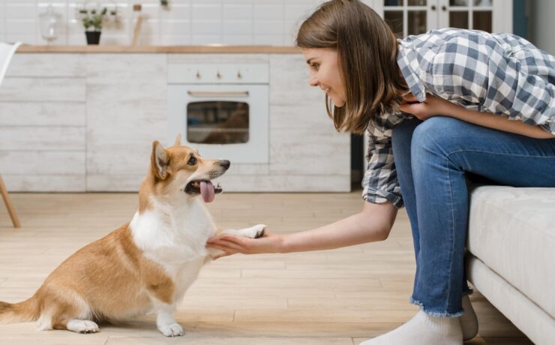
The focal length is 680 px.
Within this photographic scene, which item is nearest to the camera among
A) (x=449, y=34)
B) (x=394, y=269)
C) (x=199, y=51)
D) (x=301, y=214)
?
(x=449, y=34)

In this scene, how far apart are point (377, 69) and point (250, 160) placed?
3169 mm

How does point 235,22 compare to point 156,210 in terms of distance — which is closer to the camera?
point 156,210

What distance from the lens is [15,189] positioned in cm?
463

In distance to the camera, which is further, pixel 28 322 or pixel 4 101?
pixel 4 101

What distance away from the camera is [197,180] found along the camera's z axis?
1.71m

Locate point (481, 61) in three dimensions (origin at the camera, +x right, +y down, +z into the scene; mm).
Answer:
(402, -219, 1347)

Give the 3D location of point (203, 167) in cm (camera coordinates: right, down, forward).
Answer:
(-18, -1, 171)

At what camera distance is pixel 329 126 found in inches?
182

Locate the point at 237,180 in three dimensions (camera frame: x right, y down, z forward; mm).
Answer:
(-270, 53, 4609)

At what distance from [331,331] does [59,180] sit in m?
3.36

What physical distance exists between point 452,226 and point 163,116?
3416mm

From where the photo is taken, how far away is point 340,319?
1825mm

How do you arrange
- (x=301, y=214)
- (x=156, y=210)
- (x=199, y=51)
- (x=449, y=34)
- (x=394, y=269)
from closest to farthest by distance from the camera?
(x=449, y=34) < (x=156, y=210) < (x=394, y=269) < (x=301, y=214) < (x=199, y=51)

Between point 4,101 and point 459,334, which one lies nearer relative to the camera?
point 459,334

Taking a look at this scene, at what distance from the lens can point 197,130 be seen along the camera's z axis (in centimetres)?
462

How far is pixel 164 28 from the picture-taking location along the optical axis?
5.12 meters

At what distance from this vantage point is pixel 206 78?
4543mm

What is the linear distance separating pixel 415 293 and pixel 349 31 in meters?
0.58

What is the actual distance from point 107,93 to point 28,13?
111 centimetres

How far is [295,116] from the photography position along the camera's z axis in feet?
15.1

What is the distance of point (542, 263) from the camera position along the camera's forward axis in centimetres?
109

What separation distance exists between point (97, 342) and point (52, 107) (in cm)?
323
